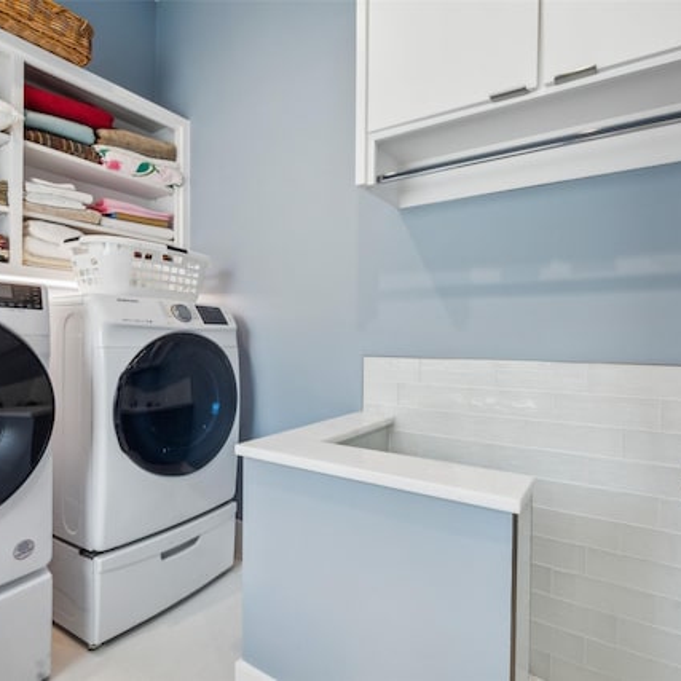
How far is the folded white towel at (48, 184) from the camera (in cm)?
191.2
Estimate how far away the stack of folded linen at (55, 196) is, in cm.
191.7
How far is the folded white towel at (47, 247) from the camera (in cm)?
186.7
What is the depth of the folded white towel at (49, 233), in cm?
186.9
